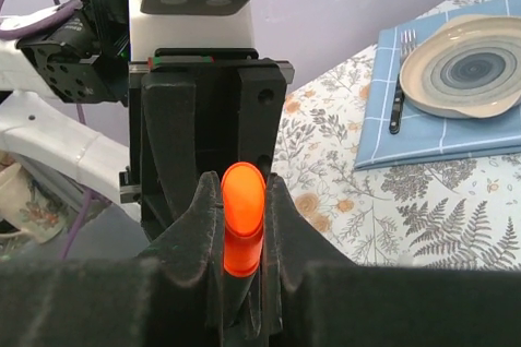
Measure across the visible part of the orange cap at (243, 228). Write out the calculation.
Real size ~ 3.7 cm
Edges: (243, 163), (243, 276)
Apparent size = 276 - 163 = 113 px
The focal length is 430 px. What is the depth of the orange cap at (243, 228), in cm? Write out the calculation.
Depth = focal length * real size / apparent size = 430 * 3.7 / 113 = 14.1 cm
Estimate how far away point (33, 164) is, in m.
0.735
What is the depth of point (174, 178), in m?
0.188
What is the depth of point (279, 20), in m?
0.728
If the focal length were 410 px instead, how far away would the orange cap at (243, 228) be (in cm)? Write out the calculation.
Depth = focal length * real size / apparent size = 410 * 3.7 / 113 = 13.4 cm
